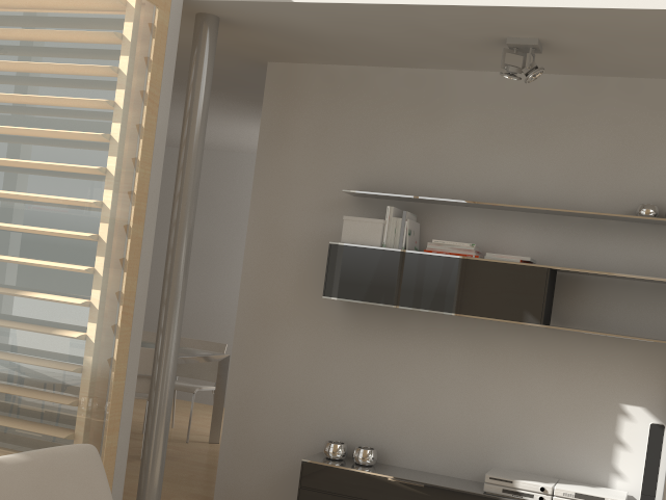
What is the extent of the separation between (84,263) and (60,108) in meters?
0.67

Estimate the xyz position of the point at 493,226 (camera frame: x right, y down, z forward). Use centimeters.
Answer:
(88, -13, 504)

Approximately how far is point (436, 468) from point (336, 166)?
1.81 m

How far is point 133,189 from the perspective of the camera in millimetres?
4304

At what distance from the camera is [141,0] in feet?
13.9

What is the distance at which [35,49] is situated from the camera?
3.60 metres

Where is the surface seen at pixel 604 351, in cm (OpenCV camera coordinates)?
(142, 53, 478)

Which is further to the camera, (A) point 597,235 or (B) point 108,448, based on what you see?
(A) point 597,235

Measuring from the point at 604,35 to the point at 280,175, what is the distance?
6.82 ft

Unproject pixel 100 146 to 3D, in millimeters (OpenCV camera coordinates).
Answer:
(-1003, -446, 4037)

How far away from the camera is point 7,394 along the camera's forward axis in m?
3.62

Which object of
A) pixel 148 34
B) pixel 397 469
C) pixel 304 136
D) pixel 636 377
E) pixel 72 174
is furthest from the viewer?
pixel 304 136

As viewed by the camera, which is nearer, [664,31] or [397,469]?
[664,31]

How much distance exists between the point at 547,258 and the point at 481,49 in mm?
1148

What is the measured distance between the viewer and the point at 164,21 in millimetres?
4414

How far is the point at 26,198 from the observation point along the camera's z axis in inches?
143

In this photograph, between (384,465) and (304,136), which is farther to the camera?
(304,136)

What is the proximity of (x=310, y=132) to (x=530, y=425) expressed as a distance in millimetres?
2101

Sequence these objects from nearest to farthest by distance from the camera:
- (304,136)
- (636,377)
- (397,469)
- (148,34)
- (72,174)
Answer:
(72,174), (148,34), (636,377), (397,469), (304,136)

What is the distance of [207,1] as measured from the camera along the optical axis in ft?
14.8

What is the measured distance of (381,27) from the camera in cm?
456

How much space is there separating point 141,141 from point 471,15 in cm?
161

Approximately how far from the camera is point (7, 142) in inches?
138
